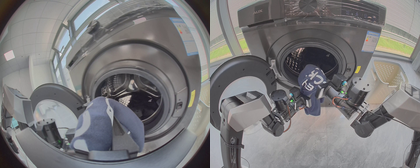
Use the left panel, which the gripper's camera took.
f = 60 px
what's the real distance the spot at pixel (87, 72) to the spot at pixel (110, 95)
Options: 15 inches | 25 inches
Answer: 15 inches
which of the spot at pixel (87, 97) and the spot at pixel (87, 72) does the camera see from farther away
Options: the spot at pixel (87, 72) | the spot at pixel (87, 97)
Answer: the spot at pixel (87, 97)
The spot at pixel (110, 95) is how far from the camera?
Options: 22 inches | 37 inches | 14 inches
Answer: 22 inches
